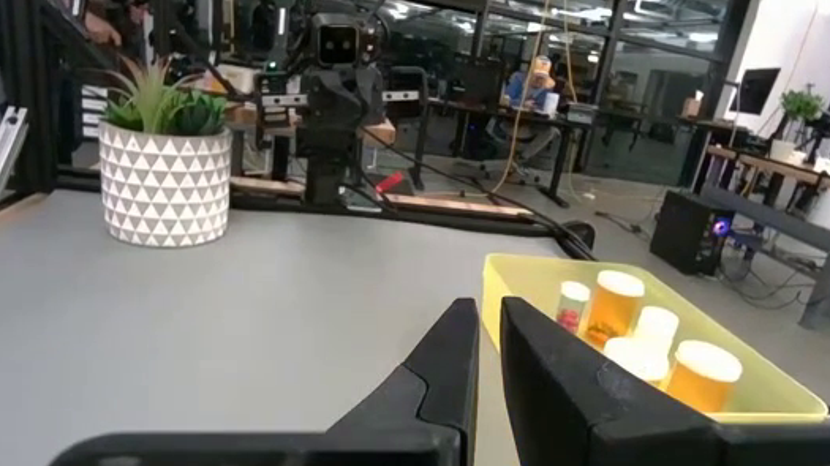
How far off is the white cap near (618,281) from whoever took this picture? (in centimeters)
Approximately 50.8 centimeters.

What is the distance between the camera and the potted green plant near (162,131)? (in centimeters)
53.5 centimeters.

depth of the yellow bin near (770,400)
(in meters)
It's 0.382 meters away.

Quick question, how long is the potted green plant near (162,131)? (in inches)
Roughly 7.8 inches.

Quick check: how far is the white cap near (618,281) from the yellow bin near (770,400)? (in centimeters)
My estimate is 16.6 centimeters.

